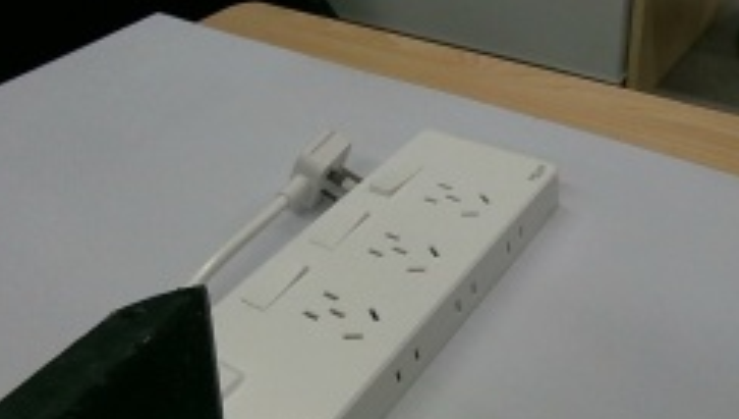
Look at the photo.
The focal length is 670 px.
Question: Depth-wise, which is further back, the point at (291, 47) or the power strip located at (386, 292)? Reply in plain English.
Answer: Between the point at (291, 47) and the power strip located at (386, 292), the object deeper in the scene is the point at (291, 47).

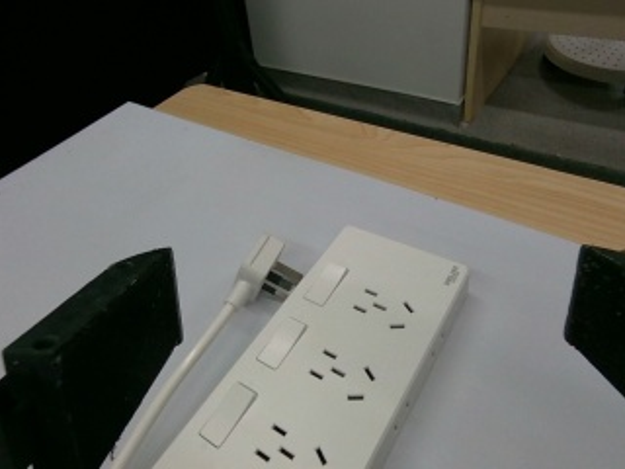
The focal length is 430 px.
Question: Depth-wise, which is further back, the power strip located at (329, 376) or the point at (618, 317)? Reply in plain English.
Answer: Between the power strip located at (329, 376) and the point at (618, 317), the object deeper in the scene is the power strip located at (329, 376).

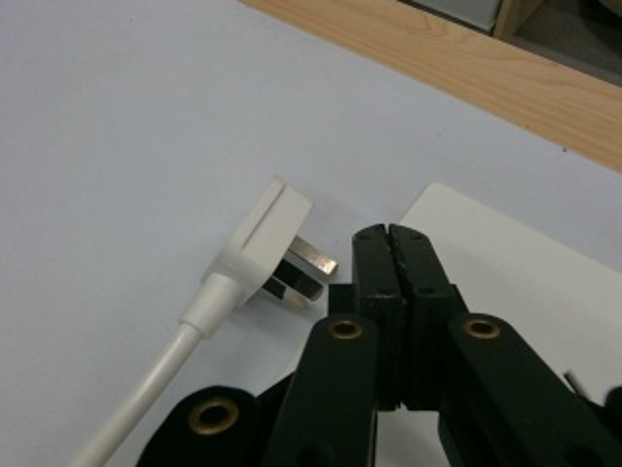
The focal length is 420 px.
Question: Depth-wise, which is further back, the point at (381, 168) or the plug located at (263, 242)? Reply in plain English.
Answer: Between the point at (381, 168) and the plug located at (263, 242), the object deeper in the scene is the point at (381, 168).

